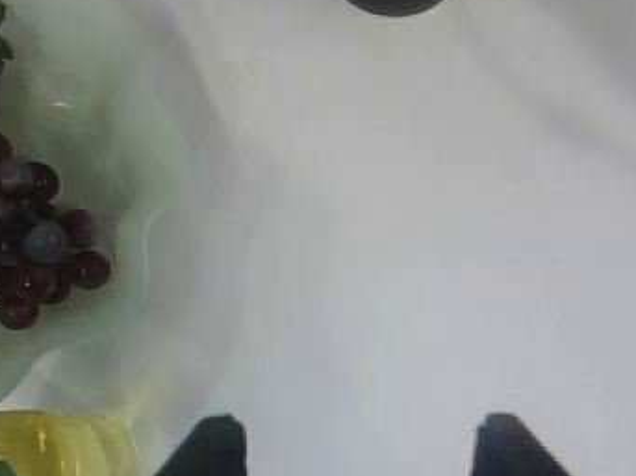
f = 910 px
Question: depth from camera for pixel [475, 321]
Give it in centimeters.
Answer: 46.2cm

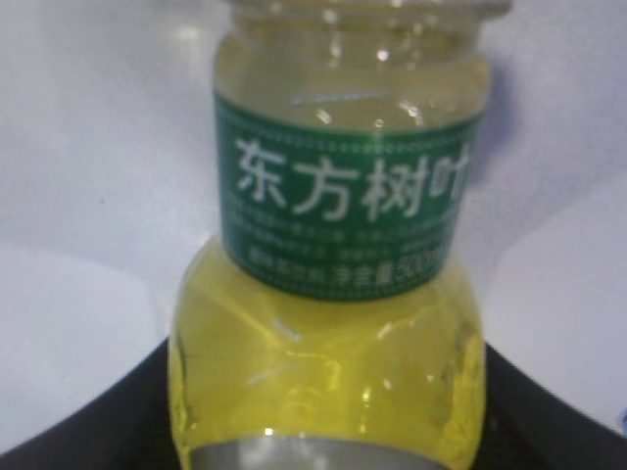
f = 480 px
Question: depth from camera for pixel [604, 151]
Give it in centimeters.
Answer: 11.0cm

